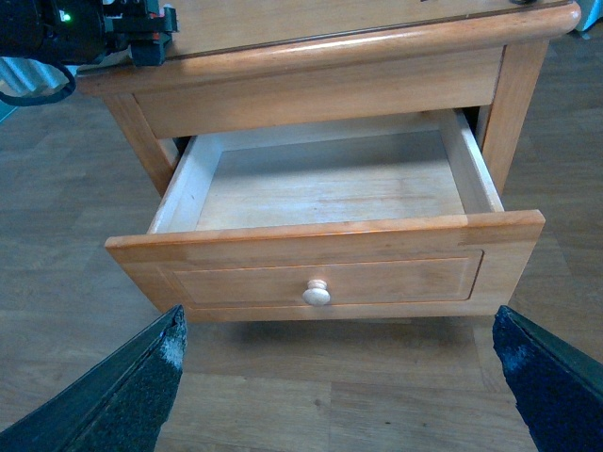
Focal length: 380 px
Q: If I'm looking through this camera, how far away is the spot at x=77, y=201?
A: ~1066 millimetres
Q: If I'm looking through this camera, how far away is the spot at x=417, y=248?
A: ~305 millimetres
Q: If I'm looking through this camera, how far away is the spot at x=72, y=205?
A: ~1056 millimetres
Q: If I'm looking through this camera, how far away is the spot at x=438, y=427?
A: ~548 millimetres
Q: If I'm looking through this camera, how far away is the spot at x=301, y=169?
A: ~530 millimetres
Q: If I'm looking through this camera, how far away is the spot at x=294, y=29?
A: ~358 millimetres
